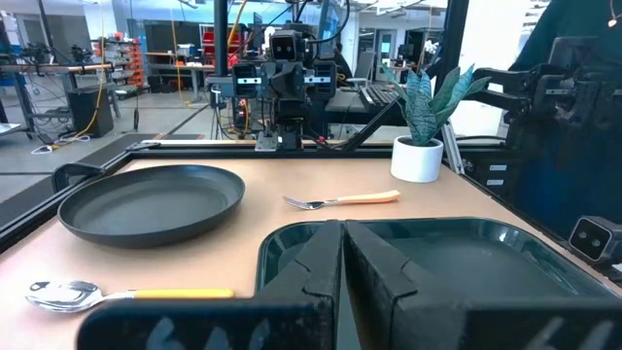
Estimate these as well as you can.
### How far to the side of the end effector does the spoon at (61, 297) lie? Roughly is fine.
Left 12 inches.

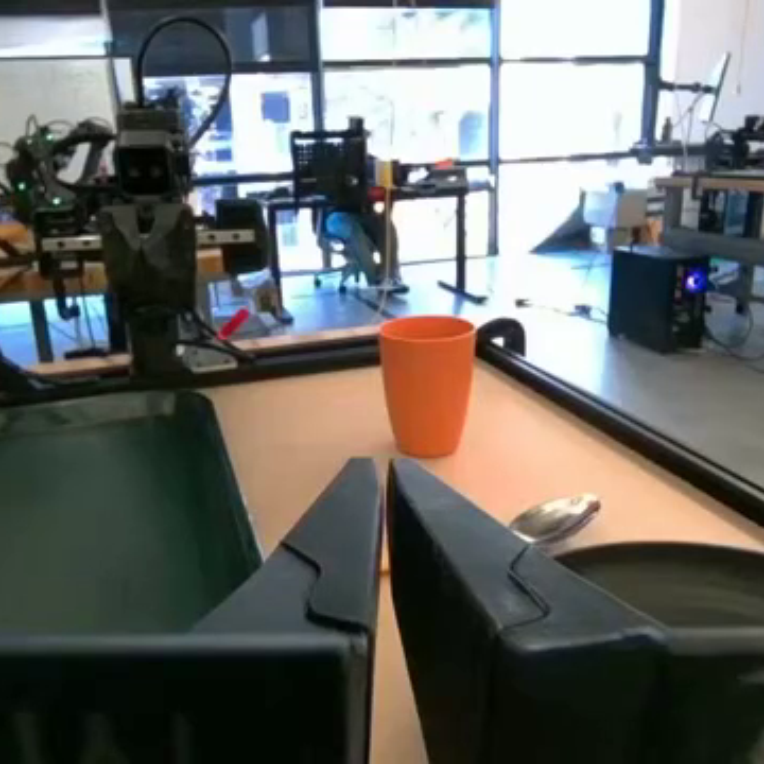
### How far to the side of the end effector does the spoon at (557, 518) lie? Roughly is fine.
Right 5 inches.

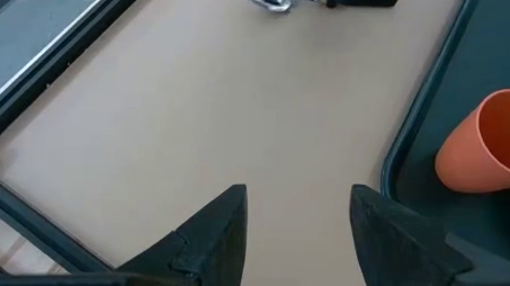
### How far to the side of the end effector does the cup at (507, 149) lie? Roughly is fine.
Right 8 inches.

